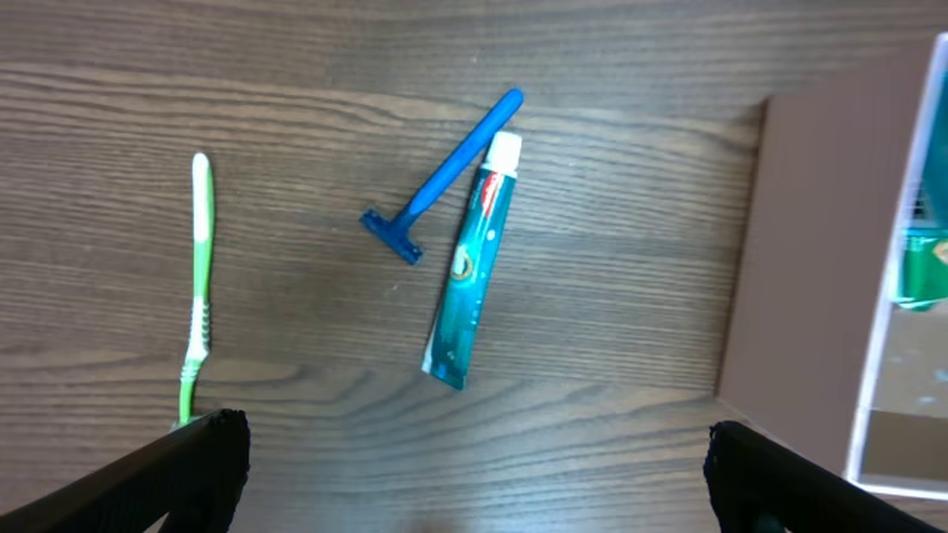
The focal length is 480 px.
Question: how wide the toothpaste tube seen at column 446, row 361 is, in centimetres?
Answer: 2.2

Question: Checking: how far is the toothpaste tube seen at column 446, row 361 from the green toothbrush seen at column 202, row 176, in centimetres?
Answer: 17.2

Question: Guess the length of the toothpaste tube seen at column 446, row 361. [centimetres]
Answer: 14.3

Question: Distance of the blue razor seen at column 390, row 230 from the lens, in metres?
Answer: 0.268

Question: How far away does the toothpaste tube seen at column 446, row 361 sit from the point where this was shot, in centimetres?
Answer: 27.3

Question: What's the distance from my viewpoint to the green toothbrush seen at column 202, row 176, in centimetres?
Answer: 26.8

